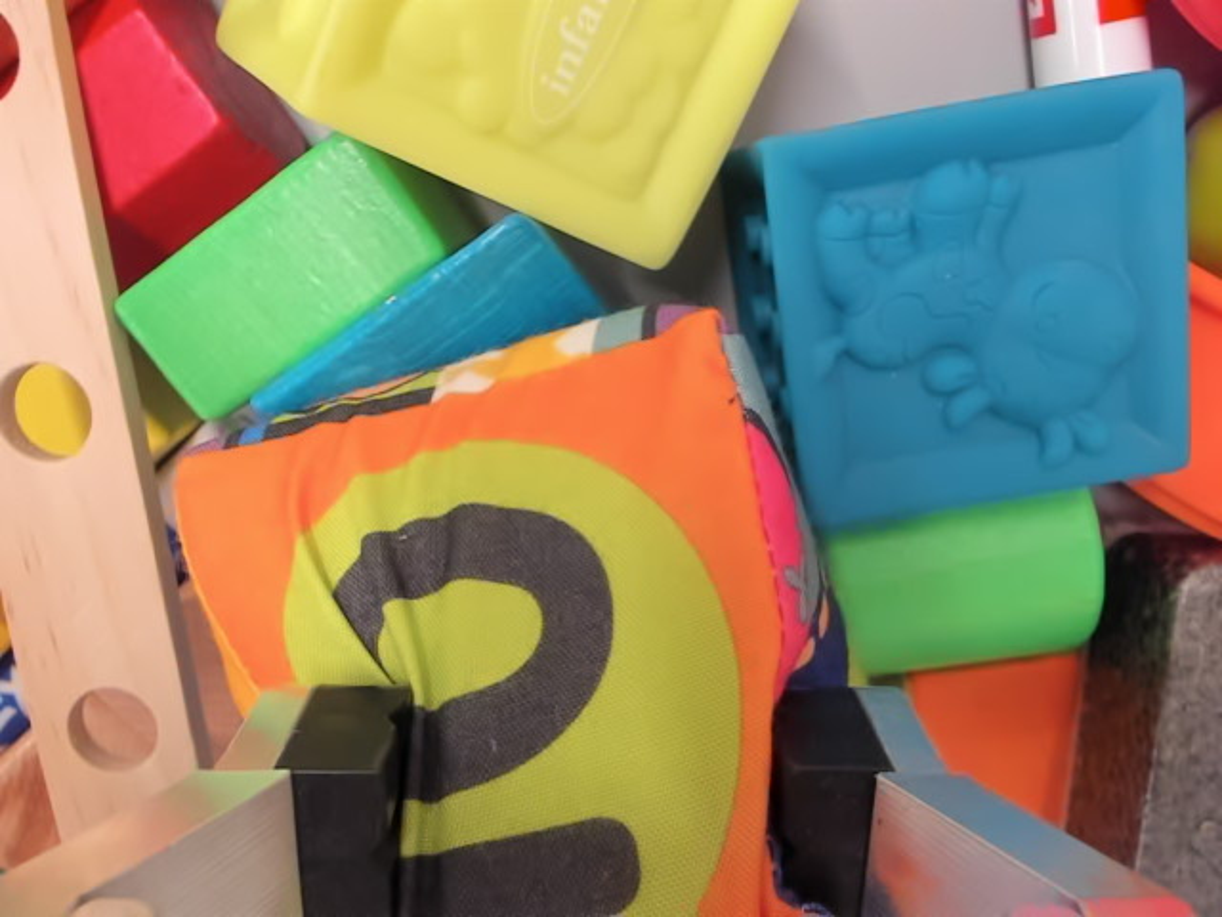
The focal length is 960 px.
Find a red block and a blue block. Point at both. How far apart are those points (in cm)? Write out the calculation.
Red block: pixel (188, 132), depth ~ 14.1 cm
Blue block: pixel (961, 276), depth ~ 13.2 cm
Gap in the image plane ~ 11.1 cm
Depth gap = 14.1 - 13.2 = 0.9 cm
Straight-line distance = sqrt(gap in the image plane**2 + depth gap**2) = sqrt(11.1**2 + 0.9**2) = 11.1 cm
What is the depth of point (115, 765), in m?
0.155
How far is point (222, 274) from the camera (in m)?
0.138
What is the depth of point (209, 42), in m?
0.155
